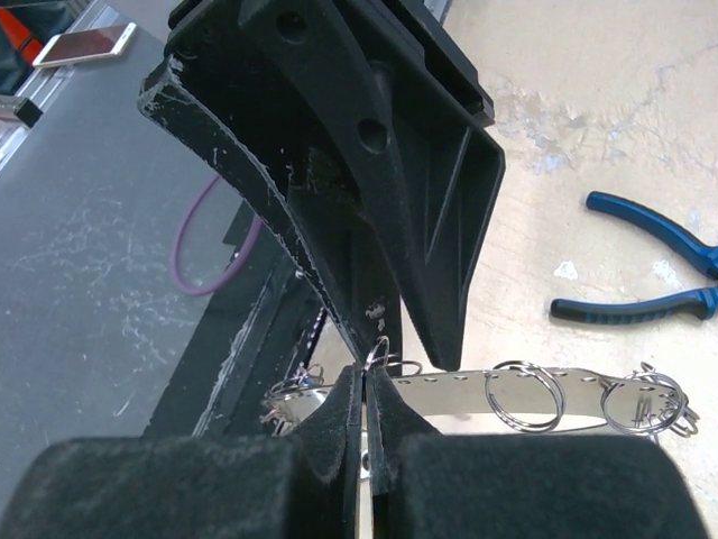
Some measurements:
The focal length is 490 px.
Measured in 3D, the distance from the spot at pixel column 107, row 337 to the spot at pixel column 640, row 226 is 18.6 inches.
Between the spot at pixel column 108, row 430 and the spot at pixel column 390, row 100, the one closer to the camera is the spot at pixel column 390, row 100.
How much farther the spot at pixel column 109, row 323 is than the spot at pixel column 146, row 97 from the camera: 12.7 inches.
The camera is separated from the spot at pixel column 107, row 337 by 18.0 inches.
